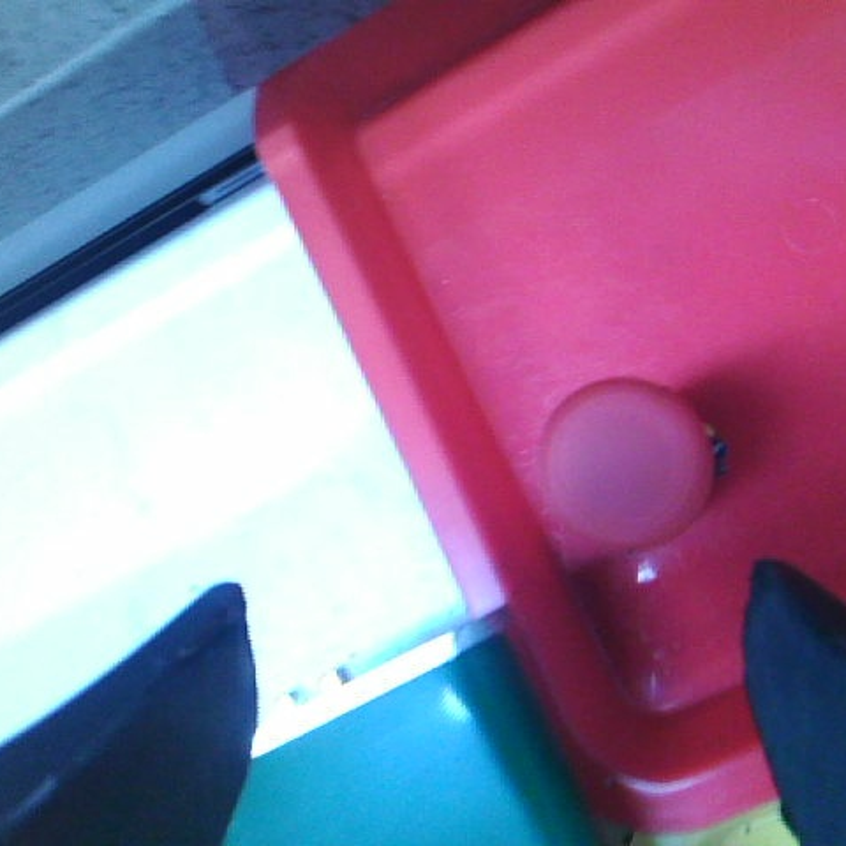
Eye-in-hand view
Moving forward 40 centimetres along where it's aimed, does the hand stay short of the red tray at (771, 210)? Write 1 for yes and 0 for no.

0

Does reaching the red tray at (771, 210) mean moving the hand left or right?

right

